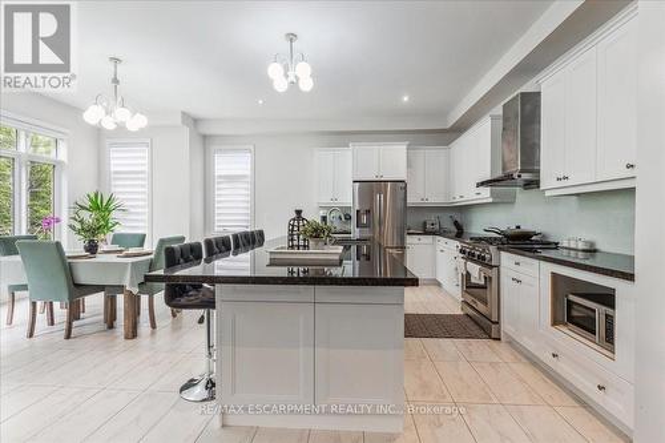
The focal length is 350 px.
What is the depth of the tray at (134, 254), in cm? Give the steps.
Opposite edges: (117, 255), (152, 252)
Physical size ≈ 35.6 cm
Apparent size = √((152 − 117)² + (255 − 252)²) = 35 px
Distance = focal length × physical size ÷ apparent size = 350 × 35.6 ÷ 35 = 356.0 cm
